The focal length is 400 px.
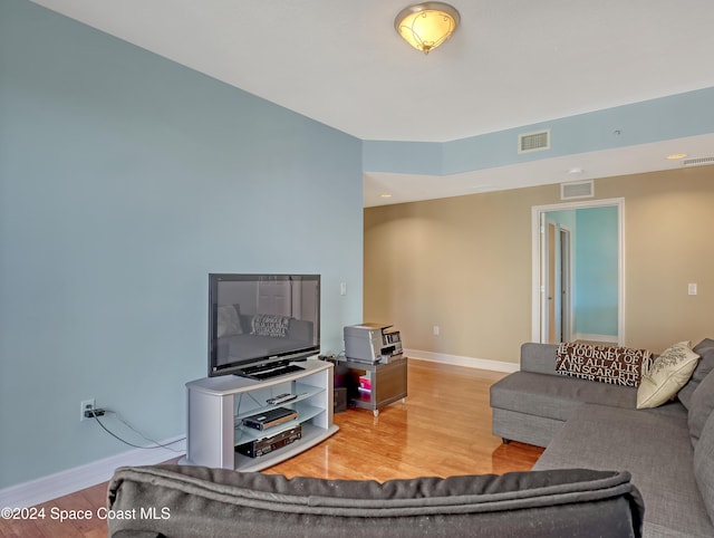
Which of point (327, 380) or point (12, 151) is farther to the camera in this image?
point (327, 380)

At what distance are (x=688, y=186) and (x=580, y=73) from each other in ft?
7.69

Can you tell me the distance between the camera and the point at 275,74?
2.83m

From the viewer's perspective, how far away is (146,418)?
2521mm

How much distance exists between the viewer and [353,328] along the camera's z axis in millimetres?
3658

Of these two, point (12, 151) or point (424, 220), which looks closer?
point (12, 151)

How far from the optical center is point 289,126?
3451 millimetres

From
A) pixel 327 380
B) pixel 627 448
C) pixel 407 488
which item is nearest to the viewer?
pixel 407 488

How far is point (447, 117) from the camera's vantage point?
3559 mm

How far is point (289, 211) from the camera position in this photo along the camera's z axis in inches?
136

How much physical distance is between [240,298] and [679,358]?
270 cm

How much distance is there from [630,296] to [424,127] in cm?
295

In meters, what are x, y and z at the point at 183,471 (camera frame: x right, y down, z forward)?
(-0.23, 0.27, 0.54)

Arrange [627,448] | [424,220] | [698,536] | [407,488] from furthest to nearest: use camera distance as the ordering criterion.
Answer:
[424,220], [627,448], [698,536], [407,488]

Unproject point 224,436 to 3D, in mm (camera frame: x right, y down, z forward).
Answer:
(-772, 980, 2342)

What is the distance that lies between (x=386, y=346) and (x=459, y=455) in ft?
3.93

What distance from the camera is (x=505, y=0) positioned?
2029 millimetres

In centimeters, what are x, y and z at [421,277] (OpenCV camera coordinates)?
(93, 12, 579)

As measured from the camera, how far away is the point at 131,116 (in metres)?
2.48

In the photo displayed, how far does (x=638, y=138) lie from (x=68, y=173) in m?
4.03

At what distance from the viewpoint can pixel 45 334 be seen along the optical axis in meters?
2.12

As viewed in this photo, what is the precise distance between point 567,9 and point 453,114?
4.62 feet

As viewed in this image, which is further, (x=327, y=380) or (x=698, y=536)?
(x=327, y=380)
